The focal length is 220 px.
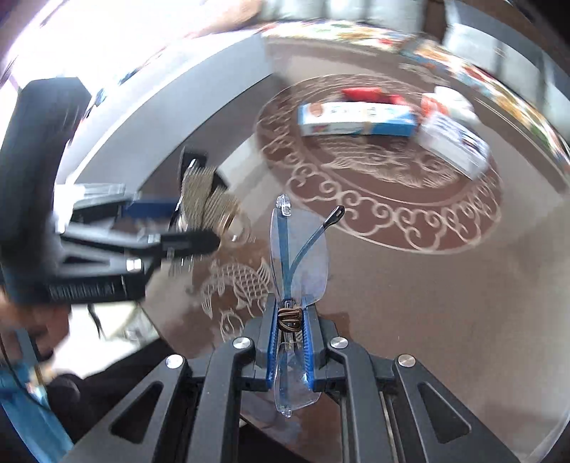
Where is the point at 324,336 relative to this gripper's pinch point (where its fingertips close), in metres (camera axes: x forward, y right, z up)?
(-0.045, 0.013, -0.001)

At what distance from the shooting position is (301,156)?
0.229 metres

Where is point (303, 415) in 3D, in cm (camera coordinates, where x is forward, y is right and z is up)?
(13.6, 1.2, -13.7)

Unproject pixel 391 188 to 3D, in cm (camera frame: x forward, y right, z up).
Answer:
(19.8, 10.3, 5.6)

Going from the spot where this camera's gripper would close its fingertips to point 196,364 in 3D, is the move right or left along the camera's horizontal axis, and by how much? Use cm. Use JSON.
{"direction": "left", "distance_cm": 3.6}

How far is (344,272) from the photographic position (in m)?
0.176

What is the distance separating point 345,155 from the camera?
0.222 metres

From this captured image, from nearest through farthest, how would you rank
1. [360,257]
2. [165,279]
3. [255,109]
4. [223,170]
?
[360,257], [165,279], [223,170], [255,109]

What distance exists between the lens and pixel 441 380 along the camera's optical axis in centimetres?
12.5

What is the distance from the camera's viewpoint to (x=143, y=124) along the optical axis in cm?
21.6

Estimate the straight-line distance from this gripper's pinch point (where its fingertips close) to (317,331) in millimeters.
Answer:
45

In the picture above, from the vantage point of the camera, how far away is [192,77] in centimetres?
22.6

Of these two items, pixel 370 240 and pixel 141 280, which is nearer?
pixel 141 280

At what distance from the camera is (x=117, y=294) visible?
6.6 cm

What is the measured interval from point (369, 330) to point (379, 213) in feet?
0.344

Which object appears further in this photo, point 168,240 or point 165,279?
point 165,279

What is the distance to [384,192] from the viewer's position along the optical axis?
0.650 feet

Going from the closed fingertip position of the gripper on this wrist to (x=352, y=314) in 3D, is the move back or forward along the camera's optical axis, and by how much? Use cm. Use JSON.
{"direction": "forward", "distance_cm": 3.3}

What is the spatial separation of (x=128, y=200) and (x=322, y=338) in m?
0.159

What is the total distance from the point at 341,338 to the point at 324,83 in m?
0.374

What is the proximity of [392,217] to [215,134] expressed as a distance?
254 millimetres

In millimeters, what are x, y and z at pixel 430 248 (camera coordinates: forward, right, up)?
(170, 130, -3)

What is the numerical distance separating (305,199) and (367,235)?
0.068 meters

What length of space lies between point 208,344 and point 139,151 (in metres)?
0.267

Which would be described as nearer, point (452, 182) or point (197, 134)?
point (452, 182)

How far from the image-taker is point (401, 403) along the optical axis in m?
0.049

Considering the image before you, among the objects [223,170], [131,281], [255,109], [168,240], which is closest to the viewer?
[131,281]
